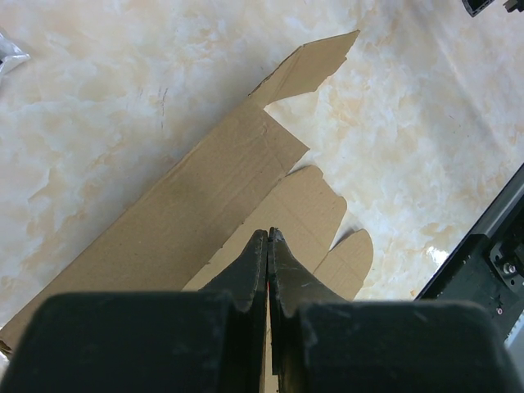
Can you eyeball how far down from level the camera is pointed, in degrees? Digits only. 69
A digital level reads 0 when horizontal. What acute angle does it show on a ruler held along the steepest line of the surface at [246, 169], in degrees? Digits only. 16
